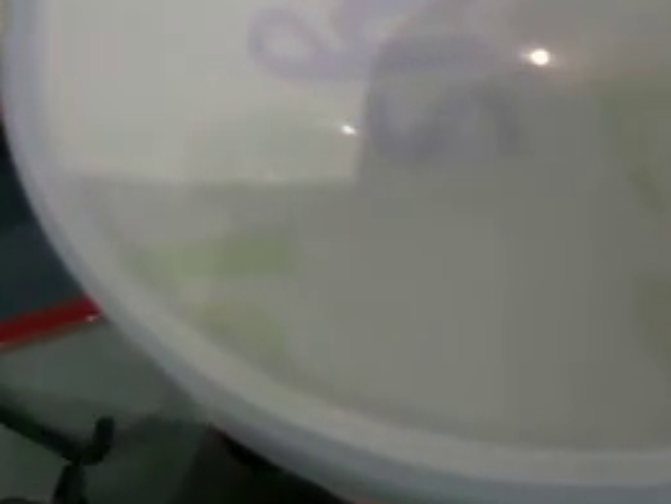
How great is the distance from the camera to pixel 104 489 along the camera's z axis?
3.929ft

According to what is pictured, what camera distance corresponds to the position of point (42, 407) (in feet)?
4.04

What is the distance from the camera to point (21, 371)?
124.5cm

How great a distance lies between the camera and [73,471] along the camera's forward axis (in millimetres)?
1202

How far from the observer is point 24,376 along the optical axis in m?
1.24

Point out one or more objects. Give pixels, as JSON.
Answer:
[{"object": "lidded can", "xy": [569, 173]}]
